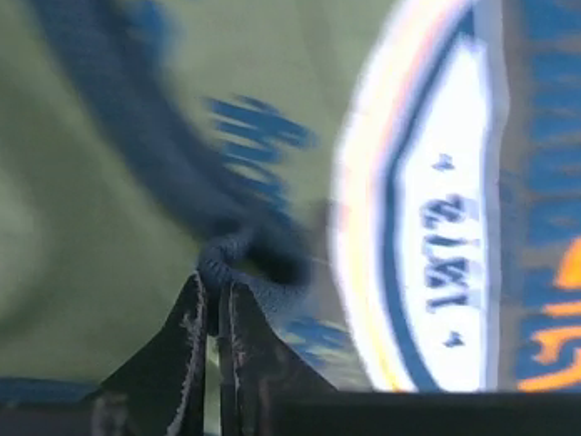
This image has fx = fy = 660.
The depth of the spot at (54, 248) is 16cm.
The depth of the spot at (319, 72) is 15cm.
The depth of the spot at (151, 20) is 14cm.
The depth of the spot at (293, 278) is 17cm.
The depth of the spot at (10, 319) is 16cm.
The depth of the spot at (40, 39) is 14cm.
